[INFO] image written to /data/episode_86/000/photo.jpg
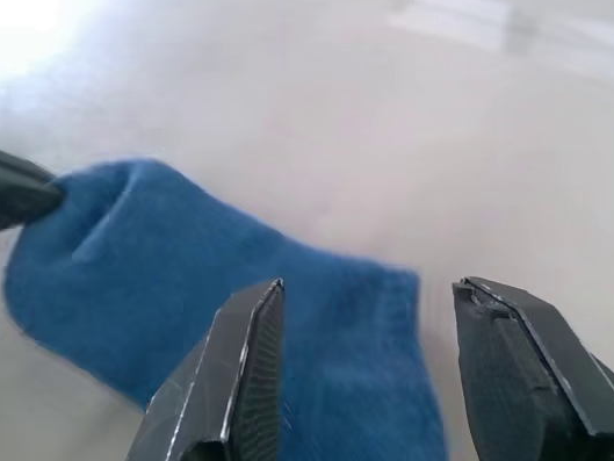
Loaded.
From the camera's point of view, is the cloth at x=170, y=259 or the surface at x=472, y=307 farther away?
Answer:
The cloth at x=170, y=259 is farther.
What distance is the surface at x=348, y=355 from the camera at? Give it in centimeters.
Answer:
It's 14.1 centimeters away.
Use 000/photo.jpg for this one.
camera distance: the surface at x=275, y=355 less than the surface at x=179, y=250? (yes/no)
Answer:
yes
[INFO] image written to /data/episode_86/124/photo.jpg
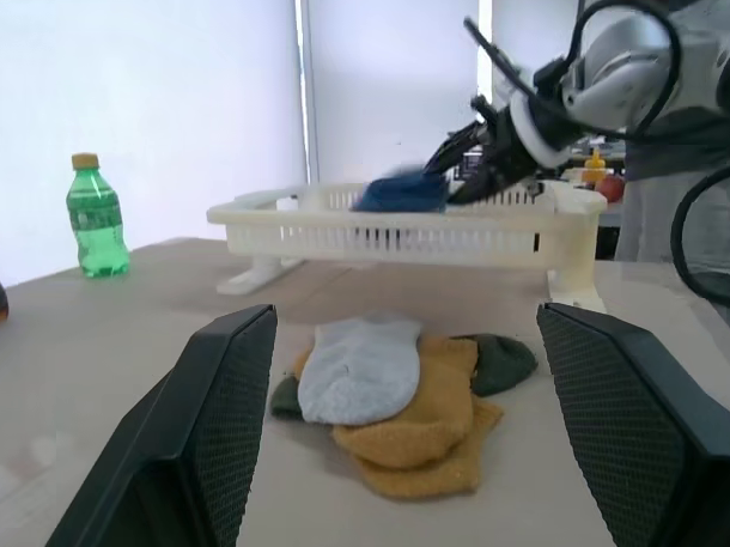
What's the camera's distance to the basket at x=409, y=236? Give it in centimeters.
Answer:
It's 41.1 centimeters away.
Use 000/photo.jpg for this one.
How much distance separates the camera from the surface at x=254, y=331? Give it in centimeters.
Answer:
Maybe 7.4 centimeters.
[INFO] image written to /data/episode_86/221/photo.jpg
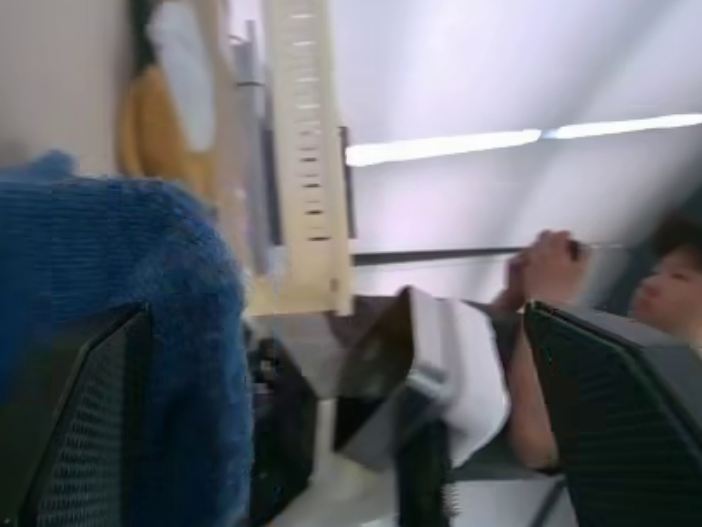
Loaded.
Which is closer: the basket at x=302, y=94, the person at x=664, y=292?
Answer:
Going with the basket.
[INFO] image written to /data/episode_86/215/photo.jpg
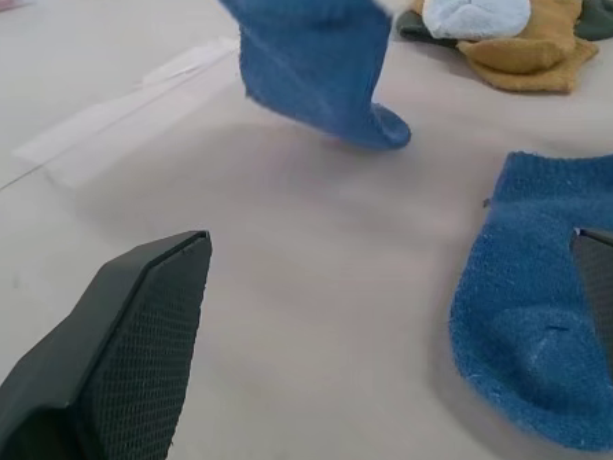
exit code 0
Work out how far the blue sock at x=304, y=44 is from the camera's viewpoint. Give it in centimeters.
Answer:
I'd estimate 20.4 centimeters.
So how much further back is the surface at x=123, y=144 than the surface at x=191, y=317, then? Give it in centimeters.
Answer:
Looks like 20.3 centimeters.
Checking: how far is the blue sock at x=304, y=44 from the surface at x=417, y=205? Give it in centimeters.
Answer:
I get 9.0 centimeters.
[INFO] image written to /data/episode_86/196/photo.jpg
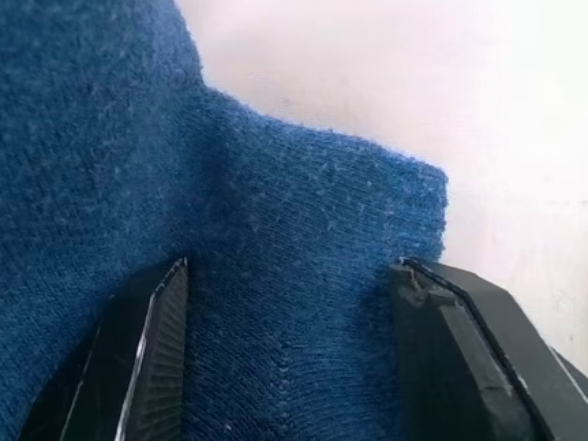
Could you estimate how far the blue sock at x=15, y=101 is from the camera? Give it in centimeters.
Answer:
Maybe 5.8 centimeters.
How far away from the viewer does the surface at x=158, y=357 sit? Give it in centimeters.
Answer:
Roughly 7.2 centimeters from the viewpoint.
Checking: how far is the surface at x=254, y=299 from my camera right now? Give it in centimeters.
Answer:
9.5 centimeters or so.
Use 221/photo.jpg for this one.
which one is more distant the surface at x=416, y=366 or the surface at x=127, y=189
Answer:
The surface at x=416, y=366 is further.
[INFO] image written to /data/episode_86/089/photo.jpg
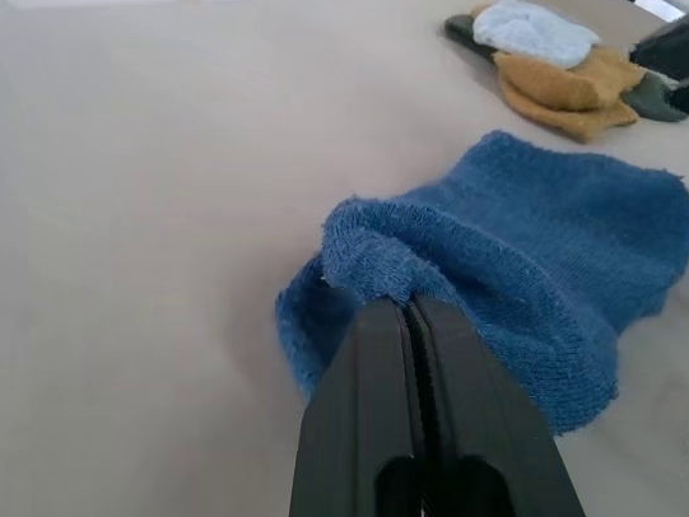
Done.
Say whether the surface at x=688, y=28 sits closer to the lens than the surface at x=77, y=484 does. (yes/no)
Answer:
no
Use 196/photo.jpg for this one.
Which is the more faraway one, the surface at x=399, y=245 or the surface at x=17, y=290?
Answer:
The surface at x=399, y=245 is the more distant one.
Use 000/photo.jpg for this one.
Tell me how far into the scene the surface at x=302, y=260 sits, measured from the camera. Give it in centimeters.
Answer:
Its depth is about 16.8 centimeters.
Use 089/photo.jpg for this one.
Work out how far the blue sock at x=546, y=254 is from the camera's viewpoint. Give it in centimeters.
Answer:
It's about 17.7 centimeters away.
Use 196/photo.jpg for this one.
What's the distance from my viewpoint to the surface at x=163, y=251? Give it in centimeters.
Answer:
Approximately 9.3 centimeters.
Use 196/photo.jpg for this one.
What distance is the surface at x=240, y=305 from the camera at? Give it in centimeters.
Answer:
It's about 9.4 centimeters away.
